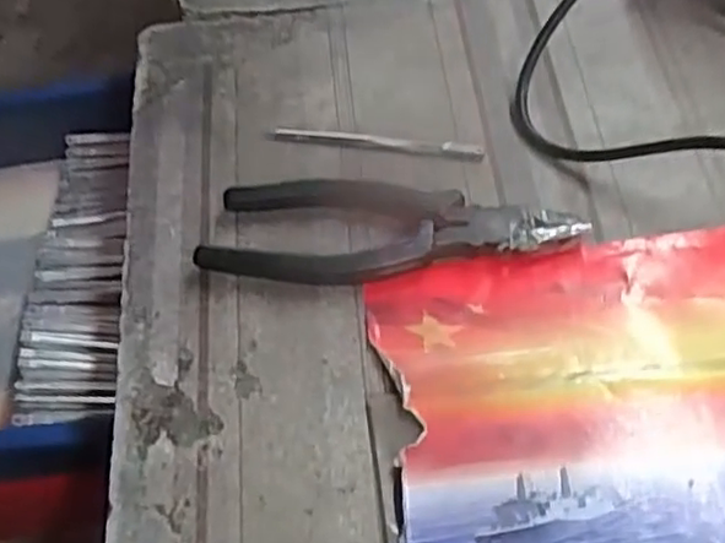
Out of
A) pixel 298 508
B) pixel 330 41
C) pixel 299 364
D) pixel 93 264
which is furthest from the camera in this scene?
pixel 93 264

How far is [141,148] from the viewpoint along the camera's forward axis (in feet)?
1.358

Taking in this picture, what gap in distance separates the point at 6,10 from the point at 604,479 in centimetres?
138.8

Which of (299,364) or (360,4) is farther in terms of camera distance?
(360,4)

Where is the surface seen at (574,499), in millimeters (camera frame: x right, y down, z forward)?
(80, 87, 289)

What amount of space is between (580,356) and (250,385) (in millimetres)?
137

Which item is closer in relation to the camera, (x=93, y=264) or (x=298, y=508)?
(x=298, y=508)

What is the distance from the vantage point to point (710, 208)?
0.368 meters

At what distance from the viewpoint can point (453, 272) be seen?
1.169 feet

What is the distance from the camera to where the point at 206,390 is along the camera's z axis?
0.331 meters

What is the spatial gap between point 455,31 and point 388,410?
0.229 metres

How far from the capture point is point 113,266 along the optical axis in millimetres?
508

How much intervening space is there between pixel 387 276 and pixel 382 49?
15.1 cm

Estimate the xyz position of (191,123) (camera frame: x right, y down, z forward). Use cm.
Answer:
(-8.4, -7.2, 41.6)

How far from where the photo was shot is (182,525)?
0.299m

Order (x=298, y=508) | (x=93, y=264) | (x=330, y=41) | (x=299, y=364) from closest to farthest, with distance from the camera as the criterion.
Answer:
1. (x=298, y=508)
2. (x=299, y=364)
3. (x=330, y=41)
4. (x=93, y=264)

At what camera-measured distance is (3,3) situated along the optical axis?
1.417 meters

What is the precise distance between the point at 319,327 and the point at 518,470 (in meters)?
0.106

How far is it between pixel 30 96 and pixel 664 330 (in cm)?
47.3

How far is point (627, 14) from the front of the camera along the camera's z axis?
1.477 ft

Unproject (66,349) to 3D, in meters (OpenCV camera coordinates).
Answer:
(-0.168, 0.047, 0.464)

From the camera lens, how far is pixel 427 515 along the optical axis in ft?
0.950

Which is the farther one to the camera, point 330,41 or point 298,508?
point 330,41
